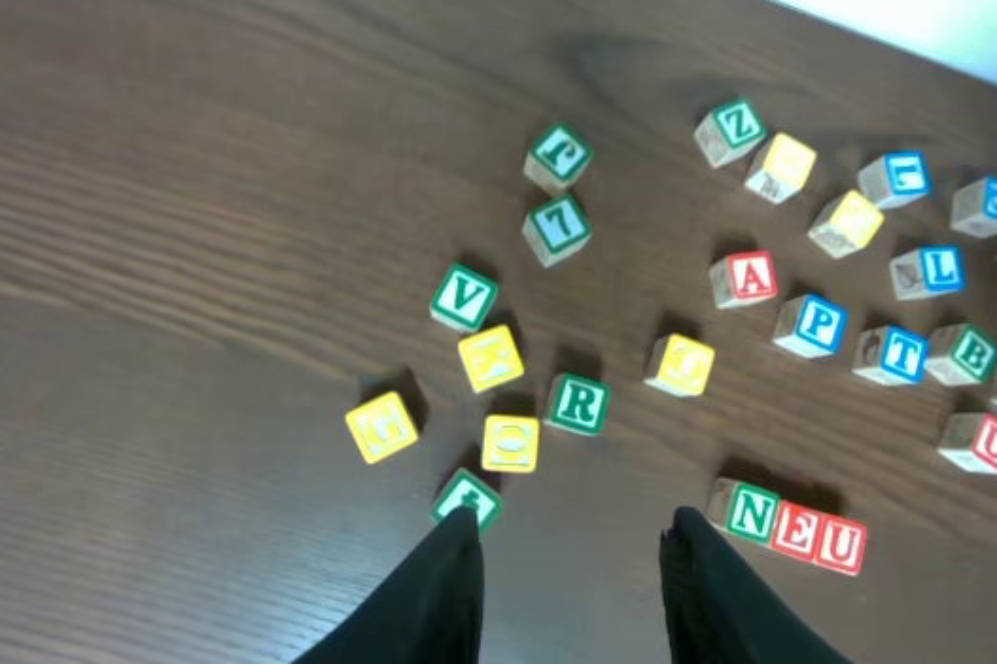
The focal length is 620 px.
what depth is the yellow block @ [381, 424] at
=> It's 33.4 cm away.
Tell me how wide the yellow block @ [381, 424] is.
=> The yellow block @ [381, 424]: about 3.0 cm.
